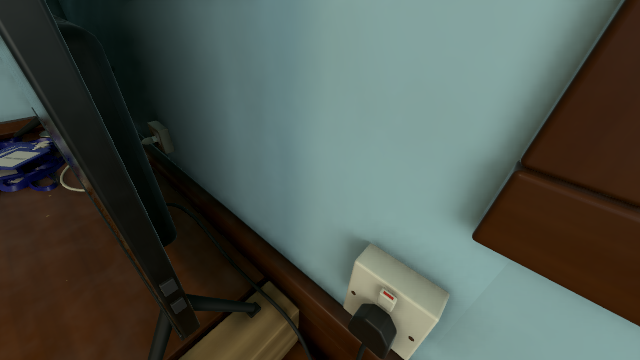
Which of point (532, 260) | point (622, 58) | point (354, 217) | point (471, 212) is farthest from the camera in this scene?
point (354, 217)

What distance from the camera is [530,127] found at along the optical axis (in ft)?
0.462

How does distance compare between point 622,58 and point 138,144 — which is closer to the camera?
point 622,58

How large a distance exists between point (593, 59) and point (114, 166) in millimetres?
258

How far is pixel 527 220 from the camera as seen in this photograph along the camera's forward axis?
14.4 cm

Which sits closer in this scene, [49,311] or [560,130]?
[560,130]

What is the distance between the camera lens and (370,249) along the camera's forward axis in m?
0.260

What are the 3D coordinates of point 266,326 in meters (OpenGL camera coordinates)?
(-0.080, -0.219, -0.367)

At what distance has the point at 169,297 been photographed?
0.792ft

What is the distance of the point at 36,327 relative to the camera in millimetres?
345

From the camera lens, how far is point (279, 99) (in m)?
0.270

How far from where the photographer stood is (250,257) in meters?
0.462

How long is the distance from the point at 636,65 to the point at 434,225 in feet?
0.466

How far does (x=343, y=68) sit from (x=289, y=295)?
36.2cm

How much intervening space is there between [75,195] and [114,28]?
375 mm

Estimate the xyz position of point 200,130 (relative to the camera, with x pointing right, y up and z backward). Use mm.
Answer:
(-215, 89, -442)

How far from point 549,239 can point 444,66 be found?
11.9 centimetres

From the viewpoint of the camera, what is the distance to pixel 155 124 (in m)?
0.561

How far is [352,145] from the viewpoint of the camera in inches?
9.07

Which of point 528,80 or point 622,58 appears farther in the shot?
point 528,80

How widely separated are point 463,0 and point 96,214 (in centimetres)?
69.0

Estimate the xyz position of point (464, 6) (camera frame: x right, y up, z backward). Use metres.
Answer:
(0.081, 0.097, -0.137)

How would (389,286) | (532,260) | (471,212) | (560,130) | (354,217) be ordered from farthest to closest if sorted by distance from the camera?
(354,217) > (389,286) > (471,212) > (532,260) > (560,130)
